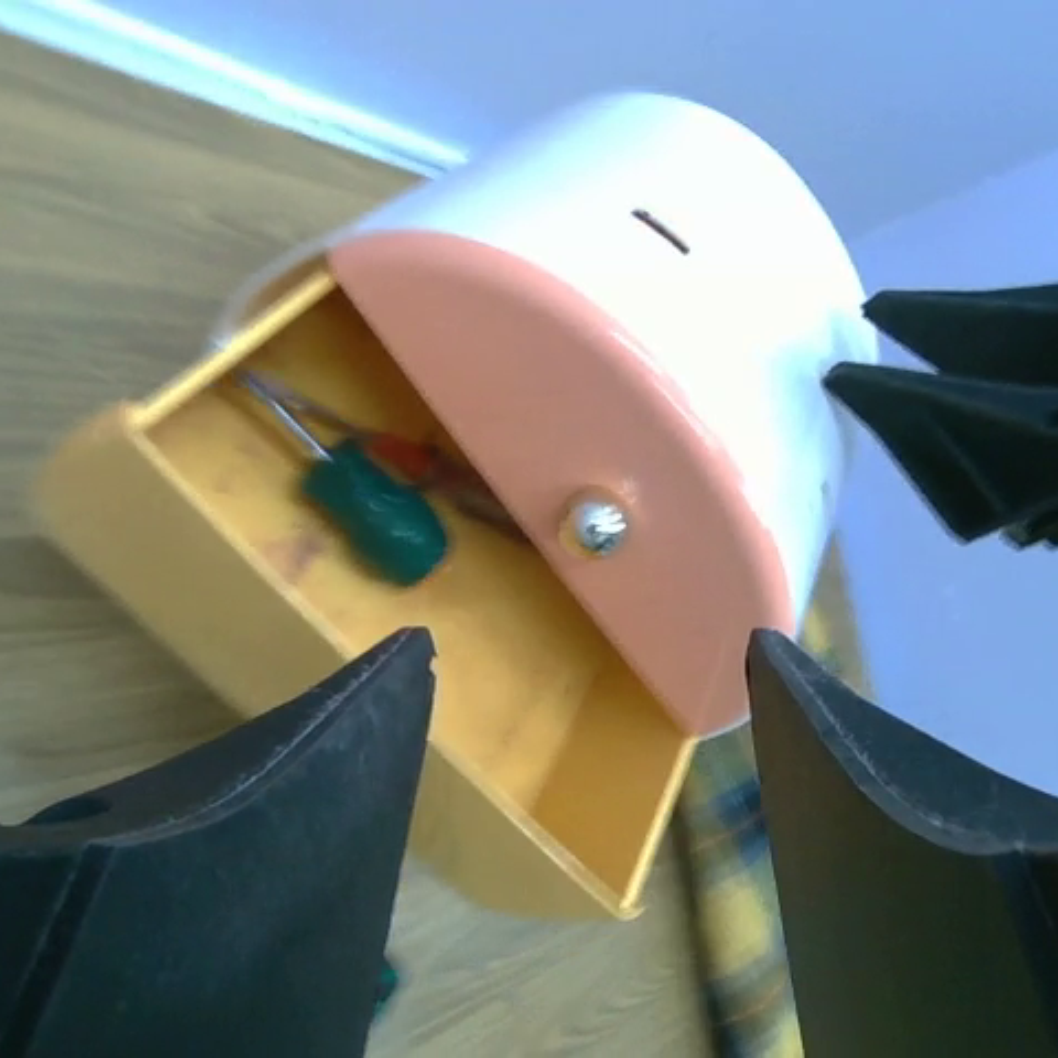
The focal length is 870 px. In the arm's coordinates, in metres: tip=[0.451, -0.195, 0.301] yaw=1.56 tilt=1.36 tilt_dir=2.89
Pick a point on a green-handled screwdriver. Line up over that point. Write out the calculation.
Green-handled screwdriver: at (386, 519)
Going straight down, the gripper lands at: (58, 774)
Offset right in the picture ~ 0.052 m
Offset up in the picture ~ 0.086 m
Picture right, in the arm's axes = (cos(yaw), sin(yaw)) = (cos(1.56), sin(1.56)) = (0.011, 1.000)
Picture up, in the arm's axes = (-sin(yaw), cos(yaw)) = (-1.000, 0.011)
Move = offset right * picture right + offset up * picture up = 0.052 * (0.011, 1.000) + 0.086 * (-1.000, 0.011) = (-0.085, 0.053) m
Target = tip + move = (0.451, -0.195) + (-0.085, 0.053) = (0.366, -0.142) m
Length of the move = sqrt((-0.085)**2 + 0.053**2) = 0.100 m
Lined up already (within 0.02 m)? 0.100 >= 0.02, so no
